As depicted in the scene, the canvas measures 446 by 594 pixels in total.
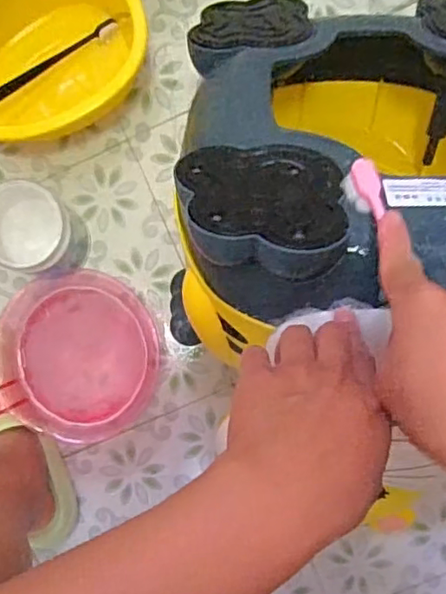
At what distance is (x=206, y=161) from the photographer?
39.2 centimetres

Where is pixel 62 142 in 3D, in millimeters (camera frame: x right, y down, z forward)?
(-180, -168, 677)

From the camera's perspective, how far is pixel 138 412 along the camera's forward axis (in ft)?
2.150

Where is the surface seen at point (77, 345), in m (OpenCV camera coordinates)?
(-0.159, 0.054, 0.633)

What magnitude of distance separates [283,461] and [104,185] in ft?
1.695

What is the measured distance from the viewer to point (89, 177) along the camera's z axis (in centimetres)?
68.0

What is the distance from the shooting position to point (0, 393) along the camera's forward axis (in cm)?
58.2

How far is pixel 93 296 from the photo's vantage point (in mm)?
635

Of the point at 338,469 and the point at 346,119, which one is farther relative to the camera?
the point at 346,119

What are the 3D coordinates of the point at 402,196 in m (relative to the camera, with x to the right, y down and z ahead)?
(0.104, -0.057, 0.369)

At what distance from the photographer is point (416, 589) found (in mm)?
664

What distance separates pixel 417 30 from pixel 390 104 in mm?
124

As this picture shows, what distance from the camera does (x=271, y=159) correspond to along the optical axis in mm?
391

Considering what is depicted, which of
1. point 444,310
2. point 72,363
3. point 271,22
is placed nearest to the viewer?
point 444,310

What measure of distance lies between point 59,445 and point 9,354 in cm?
12.8

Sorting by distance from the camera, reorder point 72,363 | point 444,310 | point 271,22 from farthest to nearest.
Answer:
point 72,363, point 271,22, point 444,310

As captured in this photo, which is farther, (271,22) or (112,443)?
(112,443)

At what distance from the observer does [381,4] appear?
2.308 ft

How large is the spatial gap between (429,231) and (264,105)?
0.162 m

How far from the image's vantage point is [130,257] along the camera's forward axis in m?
0.678

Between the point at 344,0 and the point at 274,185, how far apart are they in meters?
0.424

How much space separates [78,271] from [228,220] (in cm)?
33.9

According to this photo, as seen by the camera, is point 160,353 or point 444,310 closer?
point 444,310
